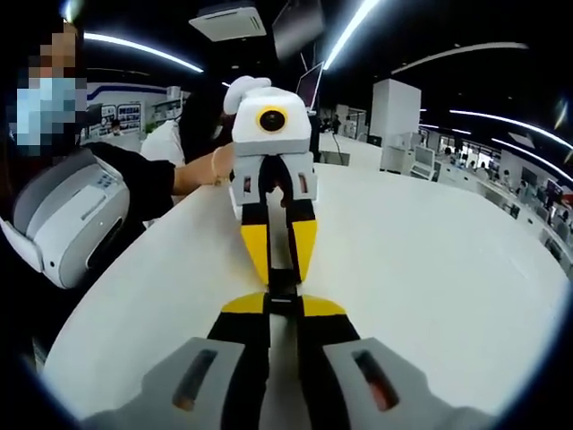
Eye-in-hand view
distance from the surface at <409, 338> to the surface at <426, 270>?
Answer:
10.2 centimetres
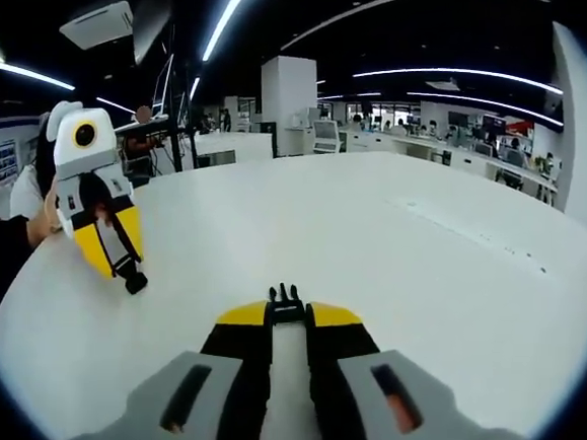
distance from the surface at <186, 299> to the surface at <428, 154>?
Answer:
309.1 centimetres
